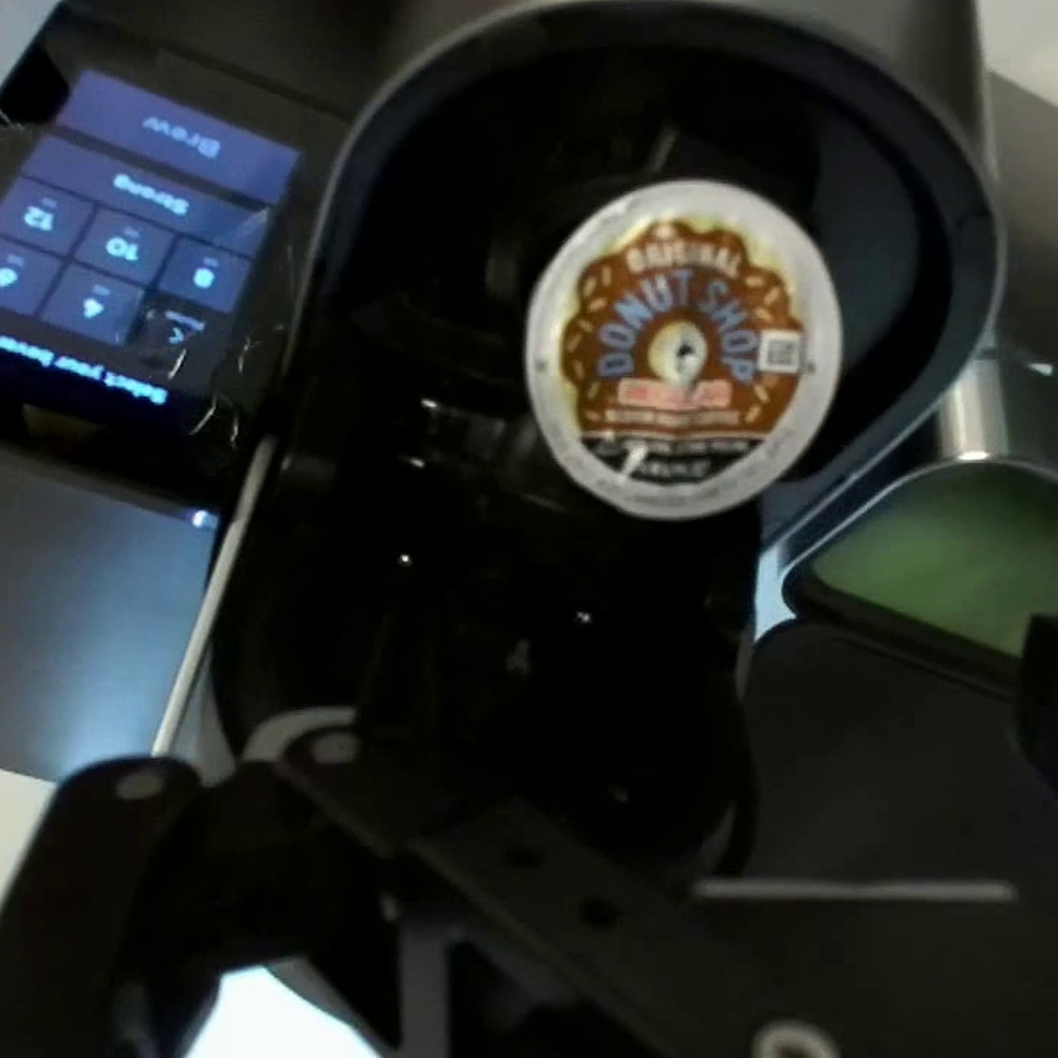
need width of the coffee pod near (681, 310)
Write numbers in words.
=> forty-nine millimetres
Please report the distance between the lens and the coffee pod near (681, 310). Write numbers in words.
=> one hundred sixty-three millimetres
